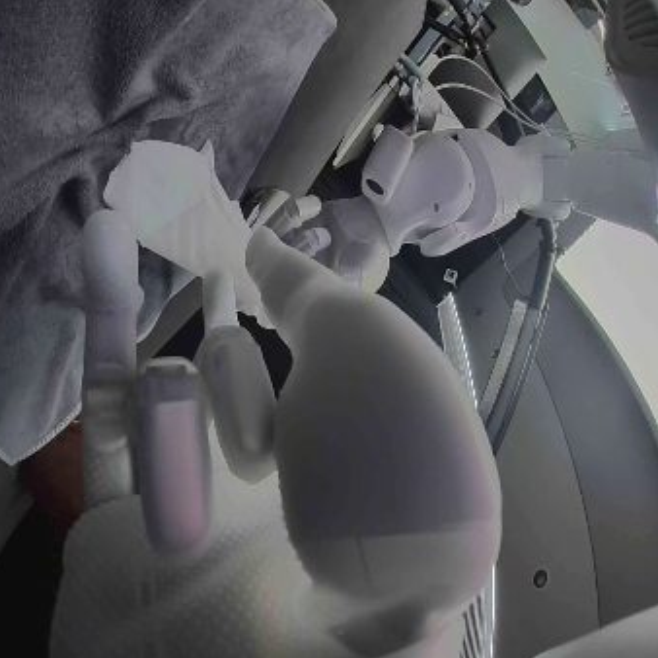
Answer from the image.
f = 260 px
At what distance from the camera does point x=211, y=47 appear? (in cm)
9.7

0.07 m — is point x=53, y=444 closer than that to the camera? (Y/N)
N

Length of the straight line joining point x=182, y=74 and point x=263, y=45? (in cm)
7.2

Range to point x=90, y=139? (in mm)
68

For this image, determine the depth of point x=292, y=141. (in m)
0.332

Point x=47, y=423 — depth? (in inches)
4.9

